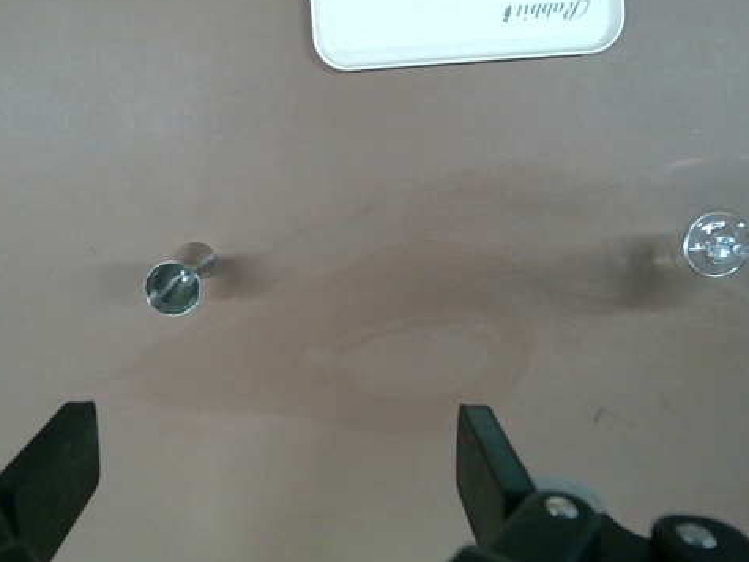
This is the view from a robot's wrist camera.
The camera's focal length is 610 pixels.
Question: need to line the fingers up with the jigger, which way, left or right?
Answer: Easy: left.

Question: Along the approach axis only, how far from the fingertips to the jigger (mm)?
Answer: Around 358 millimeters to go.

